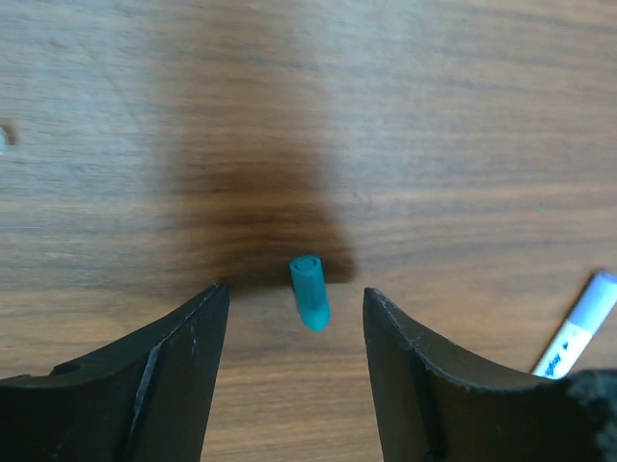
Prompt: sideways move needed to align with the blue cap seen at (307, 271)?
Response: My estimate is 5 mm right.

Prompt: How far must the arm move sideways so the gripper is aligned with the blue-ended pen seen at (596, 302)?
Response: Estimate: 152 mm right.

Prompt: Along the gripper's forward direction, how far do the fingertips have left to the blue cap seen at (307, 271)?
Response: 5 mm or so.

